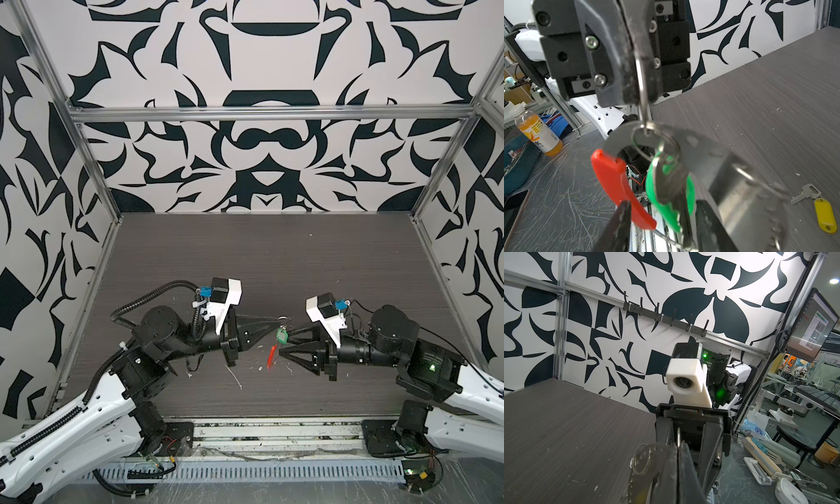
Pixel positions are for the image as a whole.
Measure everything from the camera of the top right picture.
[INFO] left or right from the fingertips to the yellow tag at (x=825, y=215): right
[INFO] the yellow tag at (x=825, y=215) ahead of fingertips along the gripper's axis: 128 millimeters
